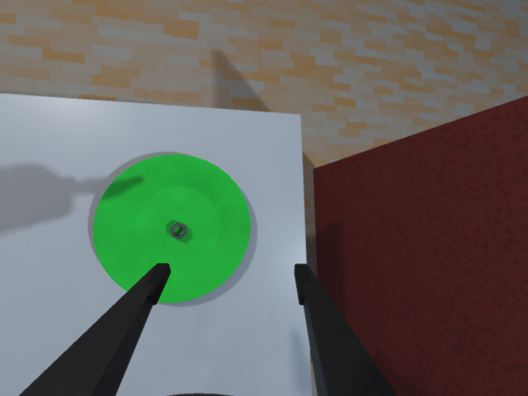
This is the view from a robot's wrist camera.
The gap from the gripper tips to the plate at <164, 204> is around 8.2 inches.
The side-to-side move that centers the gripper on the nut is 3.7 inches left.
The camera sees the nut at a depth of 11.7 inches.
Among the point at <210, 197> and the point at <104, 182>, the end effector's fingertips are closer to the point at <210, 197>.
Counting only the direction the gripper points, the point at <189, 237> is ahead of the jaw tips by 5.9 inches.
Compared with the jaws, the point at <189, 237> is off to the left.
